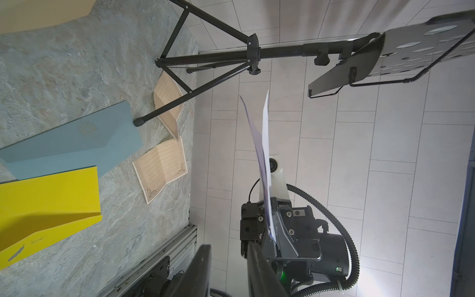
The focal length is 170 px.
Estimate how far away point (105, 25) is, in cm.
32.6
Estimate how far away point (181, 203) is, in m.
0.64
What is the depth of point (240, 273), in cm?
73.1
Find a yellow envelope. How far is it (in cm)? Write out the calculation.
Pixel: (50, 206)
Edge pixels: (40, 176), (53, 244)
Apparent size = √((53 - 40)² + (244 - 176)²) = 69 px
Physical size ≈ 10.5 cm
Depth = focal length × physical size / apparent size = 170 × 10.5 / 69 = 25.9 cm
